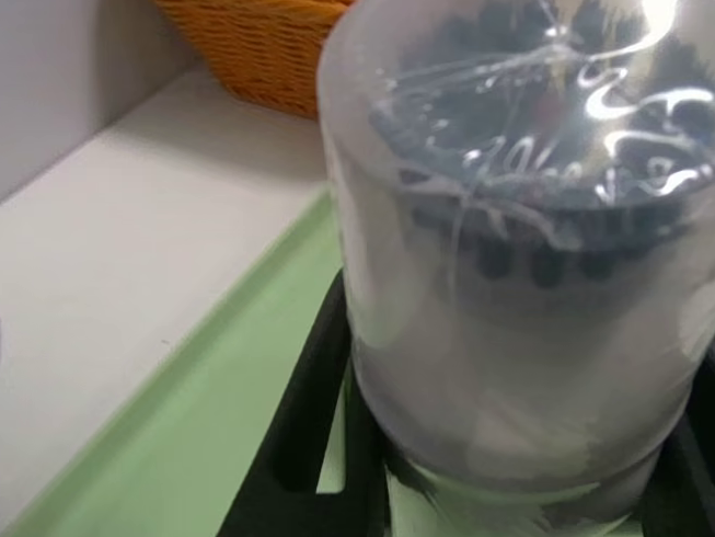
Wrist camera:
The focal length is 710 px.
> Measure how far the surface at <354, 506> and the surface at <143, 478> are from each other.
[a] 18.3 centimetres [b] 38.4 centimetres
a
> Please compute the straight-line distance between the surface at <149, 72> and the surface at <272, 215>.
[a] 15.5 centimetres [b] 7.6 centimetres [c] 31.4 centimetres [d] 3.8 centimetres
a
> I'm trying to tell which is farther from the camera, the surface at <0, 496> or the surface at <149, 72>.
[a] the surface at <149, 72> [b] the surface at <0, 496>
a
